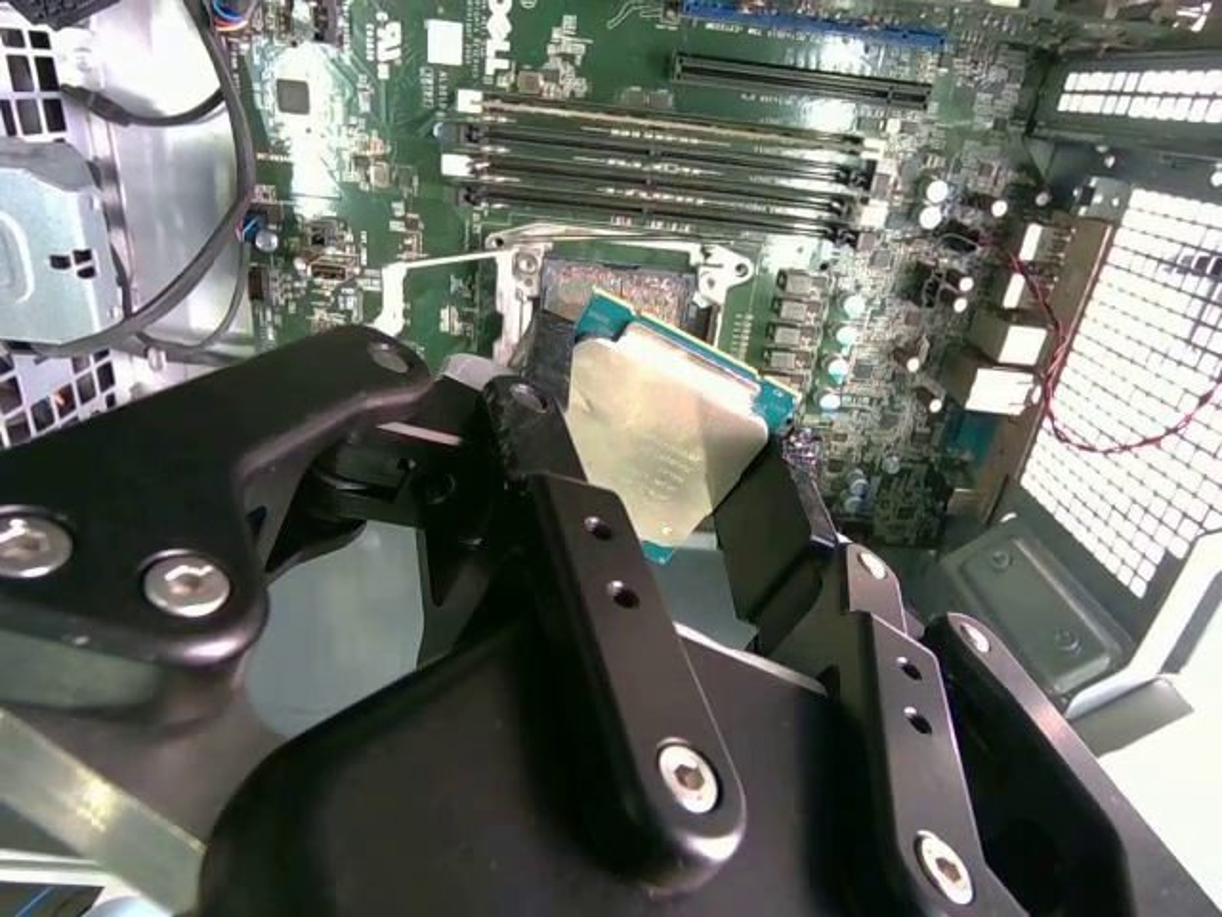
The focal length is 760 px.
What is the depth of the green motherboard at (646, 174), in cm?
27.6
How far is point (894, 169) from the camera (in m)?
0.272
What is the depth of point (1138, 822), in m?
0.085
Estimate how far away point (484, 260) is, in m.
0.290
